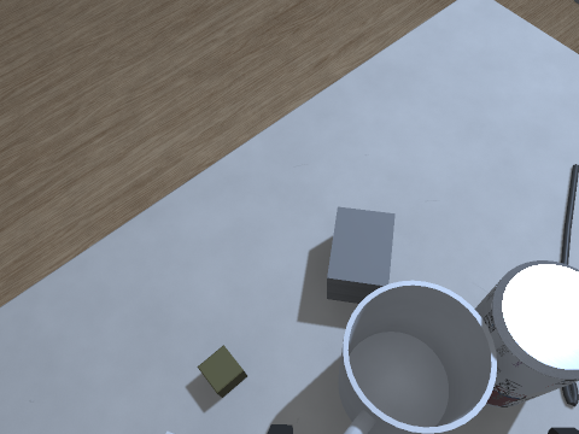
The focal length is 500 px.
<question>Which is the more faraway one, the mug at (415, 361) or the can at (548, 329)?</question>
<answer>the mug</answer>
<question>Work out which of the point at (279, 246) and the block at (360, 253) is closer to the camera.</question>
<answer>the block at (360, 253)</answer>
<question>What's the camera's distance to the cube at (222, 371)?</question>
<answer>0.362 m</answer>
<question>Could you tell me how far apart the can at (548, 329) and the mug at (415, 361) really are?</question>
<answer>0.128 m</answer>
<question>Measured from the camera, is the point at (332, 27) farther than the point at (208, 200)? (Y/N)</question>
<answer>Y</answer>
